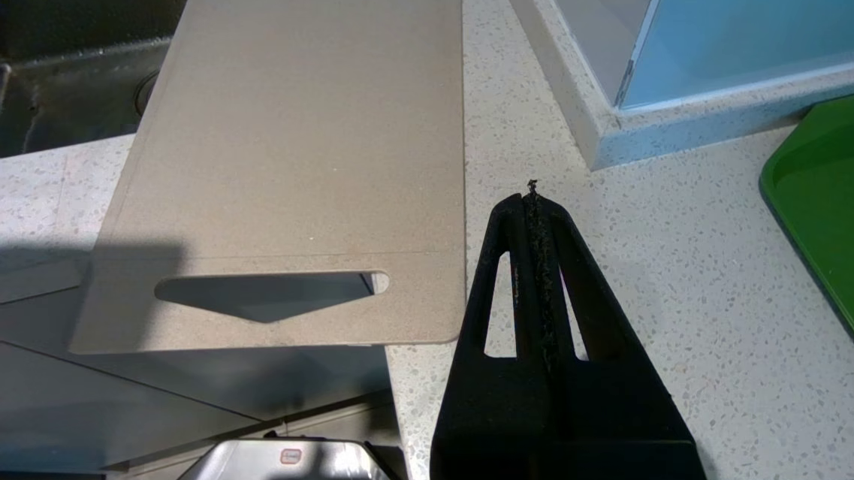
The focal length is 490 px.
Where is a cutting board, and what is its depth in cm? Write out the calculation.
Location: (291, 183)
Edge pixels: (128, 158), (463, 154)
Size in pixels = √((463 - 128)² + (158 - 154)²) = 335 px
Real size ≈ 25.5 cm
Distance from the camera = focal length × real size / size in pixels = 490 × 25.5 / 335 = 37.3 cm
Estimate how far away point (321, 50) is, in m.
0.417
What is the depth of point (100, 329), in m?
0.304
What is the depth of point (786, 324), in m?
0.301
